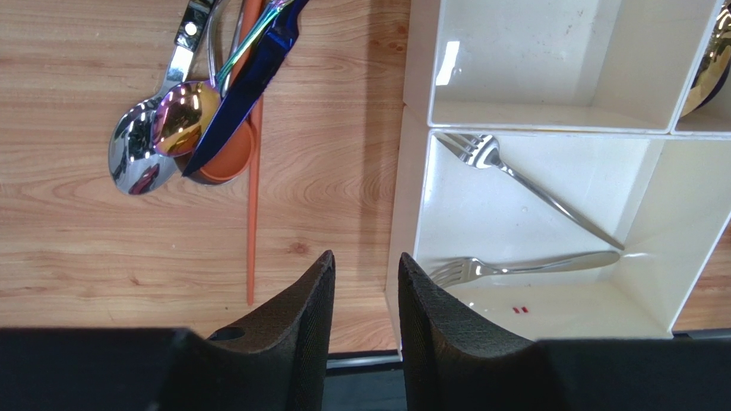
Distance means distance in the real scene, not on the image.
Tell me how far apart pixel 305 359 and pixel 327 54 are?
0.727 feet

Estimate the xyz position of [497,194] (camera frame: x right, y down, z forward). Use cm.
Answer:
(10.7, -0.9, 31.0)

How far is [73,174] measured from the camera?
26.3cm

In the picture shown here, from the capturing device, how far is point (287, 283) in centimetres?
32.4

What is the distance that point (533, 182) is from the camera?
0.31 m

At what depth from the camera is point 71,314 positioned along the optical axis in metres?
0.31

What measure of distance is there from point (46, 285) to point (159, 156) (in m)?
0.16

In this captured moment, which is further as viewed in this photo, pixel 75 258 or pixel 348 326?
pixel 348 326

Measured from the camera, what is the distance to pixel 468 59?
0.26m

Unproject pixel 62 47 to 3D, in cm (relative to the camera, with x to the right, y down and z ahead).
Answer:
(-18.2, -9.5, 23.2)

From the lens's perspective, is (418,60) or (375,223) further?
(375,223)

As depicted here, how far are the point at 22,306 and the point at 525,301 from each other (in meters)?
0.41

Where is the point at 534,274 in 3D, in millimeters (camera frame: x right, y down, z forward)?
(154, 63, 348)

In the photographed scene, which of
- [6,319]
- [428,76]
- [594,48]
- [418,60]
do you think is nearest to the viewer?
[428,76]

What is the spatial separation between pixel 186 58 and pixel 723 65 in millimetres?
330

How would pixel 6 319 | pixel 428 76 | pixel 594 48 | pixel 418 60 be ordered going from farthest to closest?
pixel 6 319 > pixel 594 48 > pixel 418 60 > pixel 428 76

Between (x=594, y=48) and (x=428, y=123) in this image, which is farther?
(x=594, y=48)

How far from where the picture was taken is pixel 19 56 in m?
0.23

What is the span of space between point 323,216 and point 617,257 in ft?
0.90

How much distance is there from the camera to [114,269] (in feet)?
0.97

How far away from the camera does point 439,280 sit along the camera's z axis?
1.088ft

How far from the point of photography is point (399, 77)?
26.5cm
